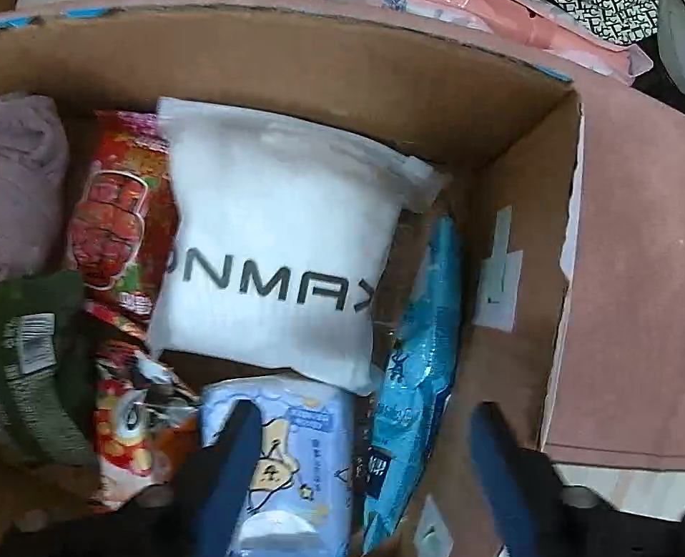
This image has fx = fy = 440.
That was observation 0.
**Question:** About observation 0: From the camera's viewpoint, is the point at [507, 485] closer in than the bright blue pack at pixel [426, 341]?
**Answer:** Yes

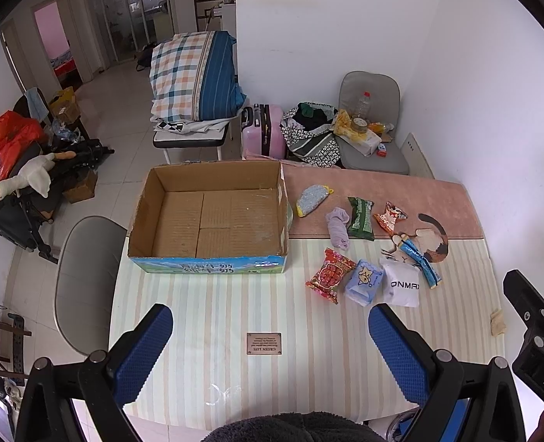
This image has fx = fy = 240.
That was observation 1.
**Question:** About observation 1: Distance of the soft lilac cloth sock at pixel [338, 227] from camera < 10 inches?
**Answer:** No

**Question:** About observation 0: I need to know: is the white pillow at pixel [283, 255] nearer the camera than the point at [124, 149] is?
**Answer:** Yes

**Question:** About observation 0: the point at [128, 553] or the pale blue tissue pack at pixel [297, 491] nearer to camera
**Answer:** The point at [128, 553]

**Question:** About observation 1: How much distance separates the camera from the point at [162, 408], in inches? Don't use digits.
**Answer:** Fifteen inches

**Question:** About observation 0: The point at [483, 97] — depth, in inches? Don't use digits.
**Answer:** Six inches

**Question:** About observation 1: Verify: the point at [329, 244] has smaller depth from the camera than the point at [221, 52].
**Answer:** Yes

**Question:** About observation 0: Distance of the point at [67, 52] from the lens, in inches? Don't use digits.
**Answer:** Six inches

